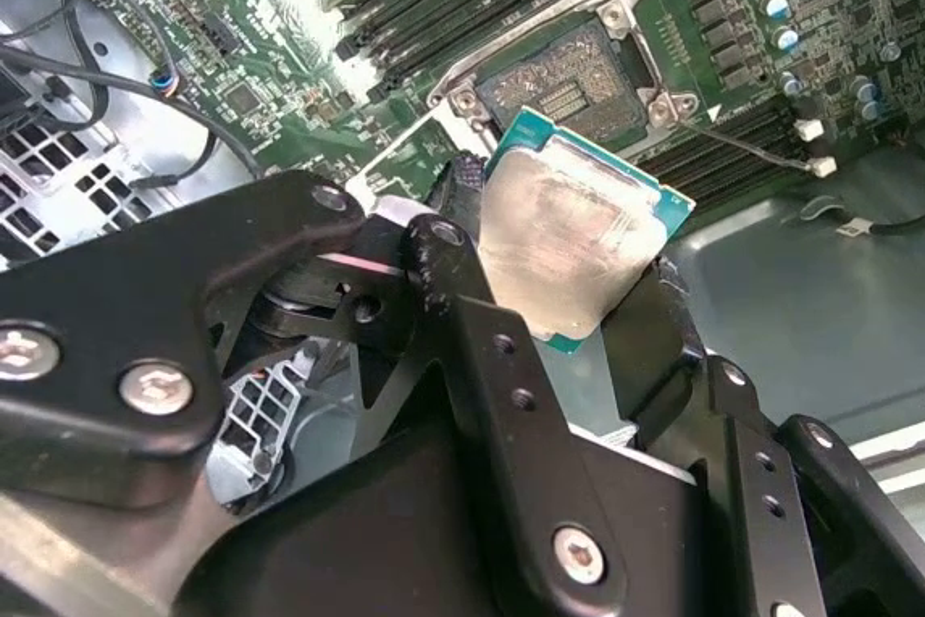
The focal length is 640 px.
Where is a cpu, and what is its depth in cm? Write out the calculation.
Position in the image: (573, 241)
Edge pixels: (483, 192), (637, 281)
Span in the image = √((637 - 483)² + (281 - 192)²) = 178 px
True span ≈ 4.2 cm
Depth = focal length × true span / span in the image = 640 × 4.2 / 178 = 15.1 cm
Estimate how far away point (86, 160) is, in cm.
29.8
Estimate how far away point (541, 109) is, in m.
0.279
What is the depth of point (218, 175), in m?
0.320
